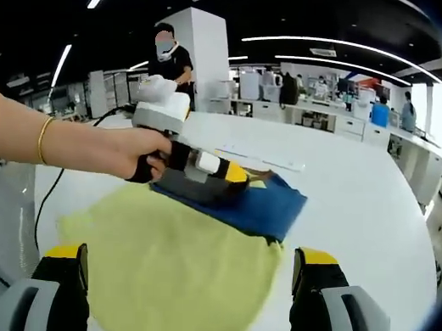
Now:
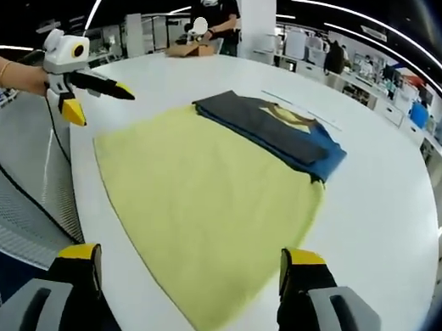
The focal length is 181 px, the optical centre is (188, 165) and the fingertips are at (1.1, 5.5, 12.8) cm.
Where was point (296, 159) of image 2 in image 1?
[250, 223]
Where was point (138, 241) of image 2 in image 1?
[106, 325]
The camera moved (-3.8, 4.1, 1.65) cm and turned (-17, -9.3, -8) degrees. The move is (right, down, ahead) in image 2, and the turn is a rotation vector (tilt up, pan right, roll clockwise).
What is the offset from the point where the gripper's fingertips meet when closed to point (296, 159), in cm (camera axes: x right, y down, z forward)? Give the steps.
Match in image 1: (250, 223)
Lens distortion: too large to triangulate
Depth ≈ 25.2 cm
Right of the camera ≈ 17.3 cm
Down from the camera ≈ -0.9 cm
From the fingertips = (right, down, depth) - fingertips = (17.3, -0.9, 25.2) - (1.1, 5.5, 12.8) = (16.2, -6.4, 12.4) cm
Between the fingers? no
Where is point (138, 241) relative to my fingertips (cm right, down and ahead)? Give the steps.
Match in image 1: (106, 325)
Lens distortion: too large to triangulate
Depth ≈ 17.0 cm
Right of the camera ≈ -5.1 cm
Down from the camera ≈ 7.9 cm
From the fingertips = (right, down, depth) - fingertips = (-5.1, 7.9, 17.0) - (1.1, 5.5, 12.8) = (-6.2, 2.4, 4.2) cm
Between the fingers? no
